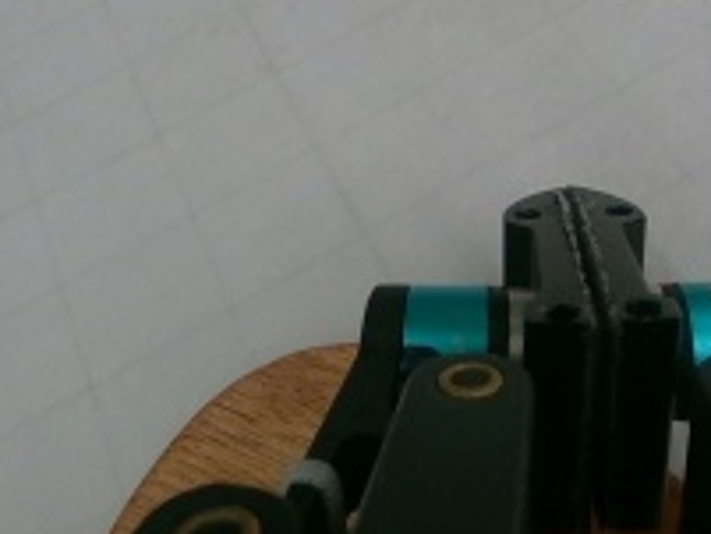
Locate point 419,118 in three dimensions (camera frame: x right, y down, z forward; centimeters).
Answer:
(1.1, -2.5, 12.7)

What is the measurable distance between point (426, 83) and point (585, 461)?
7.7 cm

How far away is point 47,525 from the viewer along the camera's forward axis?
0.384 ft

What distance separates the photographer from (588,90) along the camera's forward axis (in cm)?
12.0

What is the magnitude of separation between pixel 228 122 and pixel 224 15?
25 mm

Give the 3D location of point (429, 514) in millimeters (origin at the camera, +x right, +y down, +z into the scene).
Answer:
(5, 16, 49)

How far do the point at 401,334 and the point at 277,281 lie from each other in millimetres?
50

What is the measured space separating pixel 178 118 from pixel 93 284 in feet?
0.107

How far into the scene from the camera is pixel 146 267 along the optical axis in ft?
0.428

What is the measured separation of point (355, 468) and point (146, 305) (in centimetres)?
6.7

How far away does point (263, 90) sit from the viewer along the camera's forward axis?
0.458 feet

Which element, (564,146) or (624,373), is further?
(564,146)

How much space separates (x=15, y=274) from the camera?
0.453 feet

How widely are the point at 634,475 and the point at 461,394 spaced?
0.023 m

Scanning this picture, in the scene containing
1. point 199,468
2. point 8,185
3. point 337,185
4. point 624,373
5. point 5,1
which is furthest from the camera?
point 5,1

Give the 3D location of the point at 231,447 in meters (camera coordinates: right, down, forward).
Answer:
(-0.014, 0.022, 0.097)

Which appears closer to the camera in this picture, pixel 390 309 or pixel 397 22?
pixel 390 309

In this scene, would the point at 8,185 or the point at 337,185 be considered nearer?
the point at 337,185

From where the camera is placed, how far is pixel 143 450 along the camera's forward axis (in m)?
0.117

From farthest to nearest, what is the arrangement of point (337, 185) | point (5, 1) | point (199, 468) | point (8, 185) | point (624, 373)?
point (5, 1) → point (8, 185) → point (337, 185) → point (199, 468) → point (624, 373)

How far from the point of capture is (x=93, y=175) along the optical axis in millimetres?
142

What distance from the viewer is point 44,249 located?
0.139 meters

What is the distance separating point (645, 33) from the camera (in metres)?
0.121
